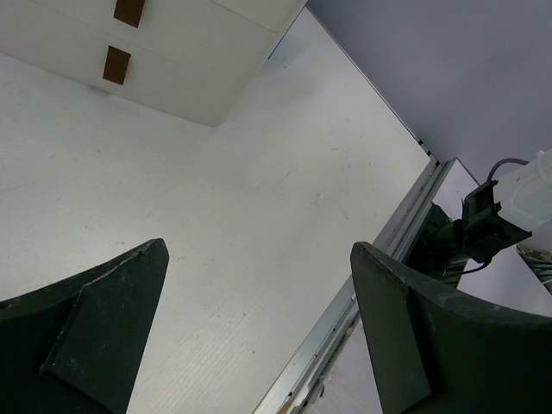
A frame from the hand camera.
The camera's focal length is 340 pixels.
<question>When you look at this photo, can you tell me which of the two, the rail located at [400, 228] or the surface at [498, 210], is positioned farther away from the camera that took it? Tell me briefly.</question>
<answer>The rail located at [400, 228].</answer>
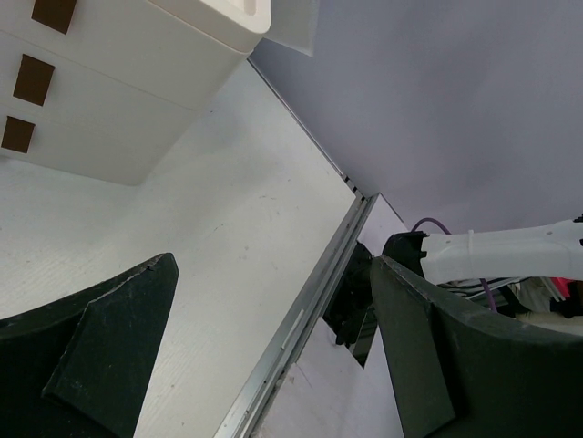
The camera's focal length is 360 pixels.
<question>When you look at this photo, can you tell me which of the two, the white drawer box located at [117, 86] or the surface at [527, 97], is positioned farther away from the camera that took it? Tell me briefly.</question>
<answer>The surface at [527, 97].</answer>
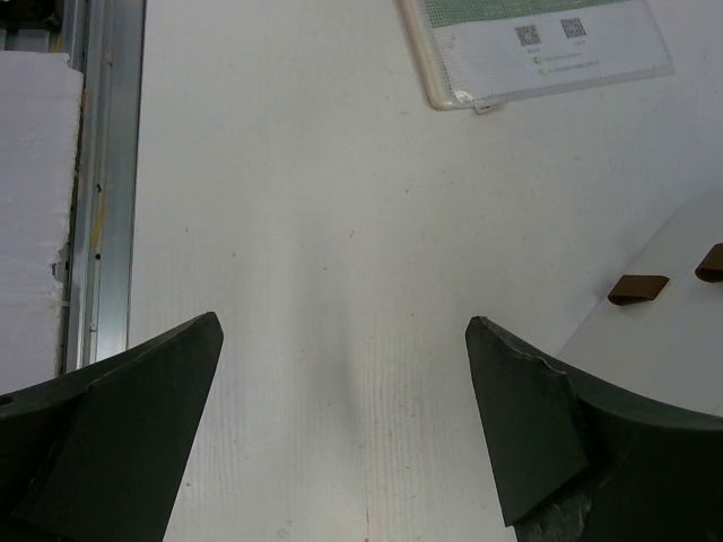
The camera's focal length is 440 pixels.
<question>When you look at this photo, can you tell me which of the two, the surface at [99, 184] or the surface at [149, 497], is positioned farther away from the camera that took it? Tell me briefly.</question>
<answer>The surface at [99, 184].</answer>
